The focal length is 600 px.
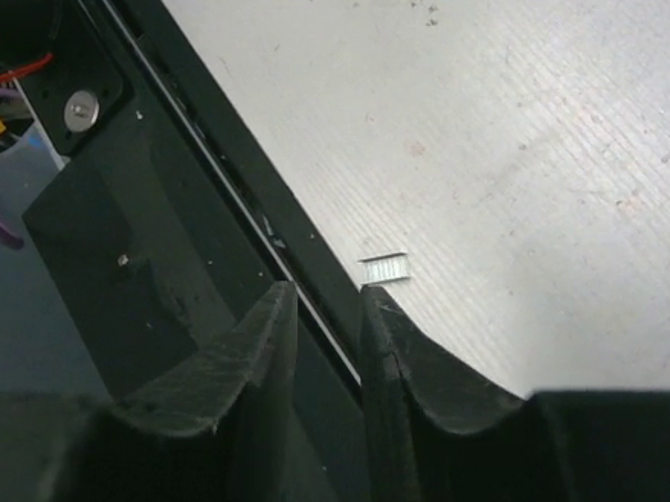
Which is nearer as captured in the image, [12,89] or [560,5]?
[560,5]

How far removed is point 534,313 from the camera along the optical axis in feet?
0.890

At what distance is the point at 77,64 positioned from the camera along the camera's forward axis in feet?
1.290

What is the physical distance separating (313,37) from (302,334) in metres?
0.164

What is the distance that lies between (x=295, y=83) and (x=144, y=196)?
11.9cm

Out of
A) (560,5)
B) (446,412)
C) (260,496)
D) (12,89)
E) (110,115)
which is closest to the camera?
(446,412)

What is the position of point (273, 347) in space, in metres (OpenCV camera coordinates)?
(-0.011, 0.017, 0.111)

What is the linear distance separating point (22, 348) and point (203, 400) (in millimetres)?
387

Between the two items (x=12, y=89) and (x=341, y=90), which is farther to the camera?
(x=12, y=89)

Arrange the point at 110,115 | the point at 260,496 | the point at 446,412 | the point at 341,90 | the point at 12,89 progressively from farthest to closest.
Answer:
the point at 12,89, the point at 110,115, the point at 341,90, the point at 260,496, the point at 446,412

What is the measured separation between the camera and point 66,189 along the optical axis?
0.399m

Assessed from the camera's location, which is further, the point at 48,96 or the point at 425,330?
the point at 48,96

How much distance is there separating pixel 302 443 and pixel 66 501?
0.954ft

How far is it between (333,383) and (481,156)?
0.136 m

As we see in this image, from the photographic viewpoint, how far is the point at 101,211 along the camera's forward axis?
0.385 m

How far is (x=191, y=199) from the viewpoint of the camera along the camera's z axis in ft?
1.172

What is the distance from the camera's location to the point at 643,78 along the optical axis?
258mm

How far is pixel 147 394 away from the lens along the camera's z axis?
81 mm

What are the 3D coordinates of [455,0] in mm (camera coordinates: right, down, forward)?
(61, -127, 297)

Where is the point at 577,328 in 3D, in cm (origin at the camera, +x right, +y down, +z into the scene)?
(10.6, 3.4, 26.3)

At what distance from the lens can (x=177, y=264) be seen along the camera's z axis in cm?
35.7

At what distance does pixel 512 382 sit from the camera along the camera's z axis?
0.897ft
